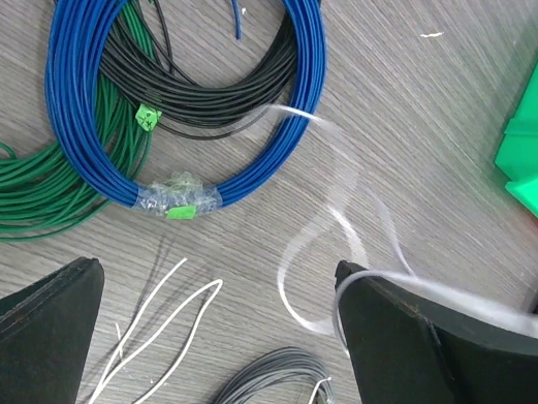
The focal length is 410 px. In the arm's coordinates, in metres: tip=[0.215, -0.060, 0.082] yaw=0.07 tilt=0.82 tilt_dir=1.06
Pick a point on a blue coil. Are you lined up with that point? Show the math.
Blue coil: pixel (89, 5)
Spot straight below the gripper: (148, 228)
Offset right in the picture: about -0.028 m
Offset up in the picture: about 0.098 m
Picture right, in the arm's axes = (cos(yaw), sin(yaw)) = (cos(0.07), sin(0.07)) = (0.998, 0.070)
Picture up, in the arm's axes = (-sin(yaw), cos(yaw)) = (-0.070, 0.998)
Move = offset right * picture right + offset up * picture up = -0.028 * (0.998, 0.070) + 0.098 * (-0.070, 0.998) = (-0.035, 0.096) m
New position = tip + move = (0.215, -0.060) + (-0.035, 0.096) = (0.180, 0.036) m
Length of the move = sqrt((-0.035)^2 + 0.096^2) = 0.102 m
Lined up (within 0.02 m)? 0.102 >= 0.02, so no
